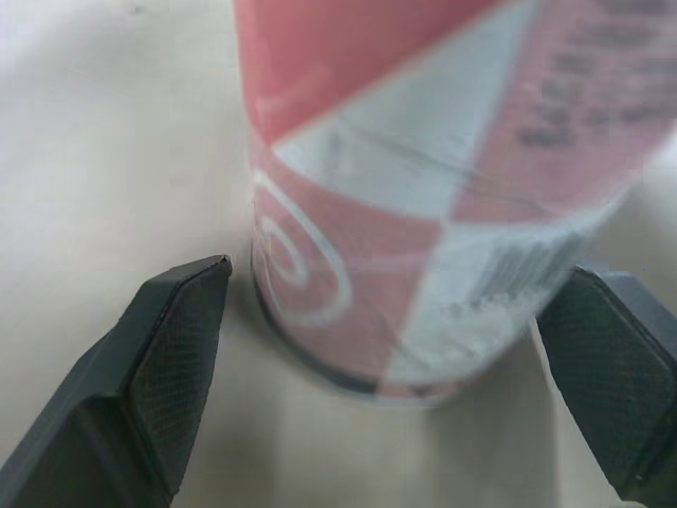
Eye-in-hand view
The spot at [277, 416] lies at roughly 8.4 centimeters from the camera.
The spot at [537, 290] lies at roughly 6.9 centimeters from the camera.
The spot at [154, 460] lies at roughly 6.2 centimeters from the camera.
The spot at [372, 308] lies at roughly 6.3 centimeters from the camera.
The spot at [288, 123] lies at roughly 5.7 centimeters from the camera.
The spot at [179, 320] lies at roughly 6.9 centimeters from the camera.
